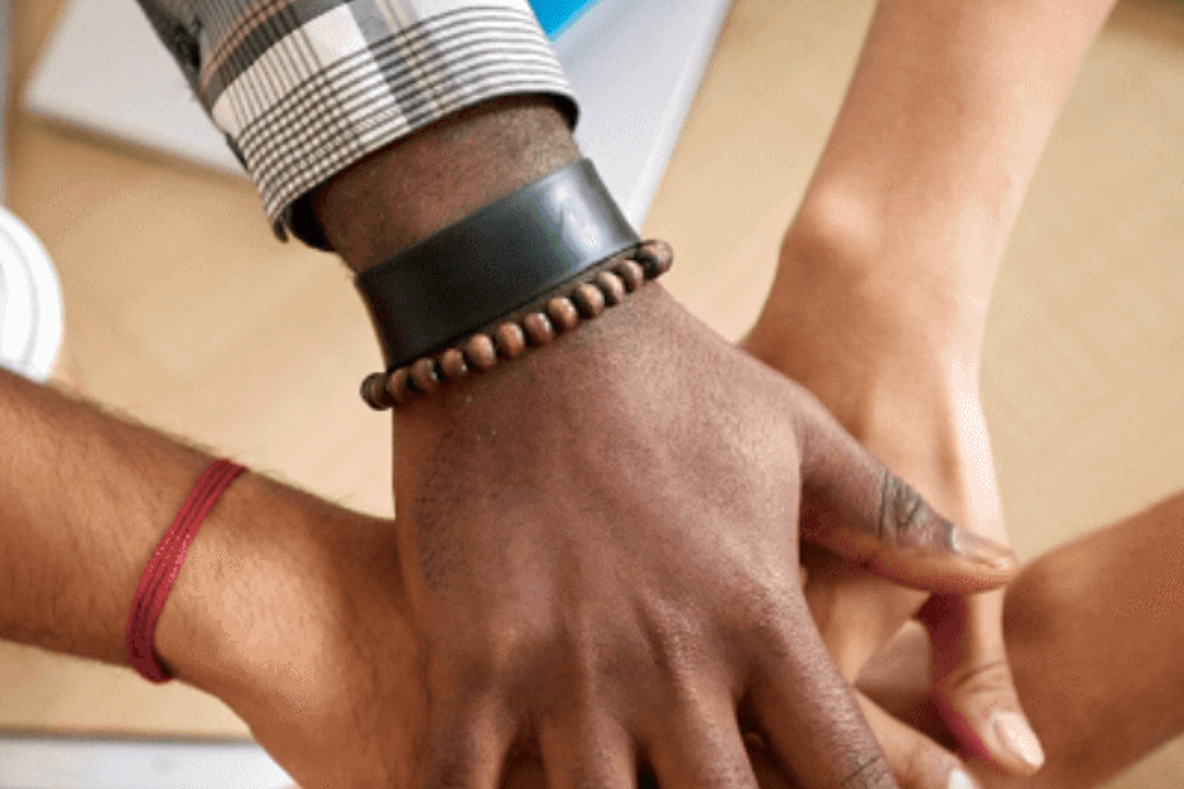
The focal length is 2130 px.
Between the red string bracelet near (170, 566) and the wooden beaded bracelet near (522, 330), the bigger item is the wooden beaded bracelet.
The object referred to as the black leather cuff bracelet near (504, 281) is roughly 8 cm long.
The image puts the red string bracelet near (170, 566) at a depth of 58 cm.
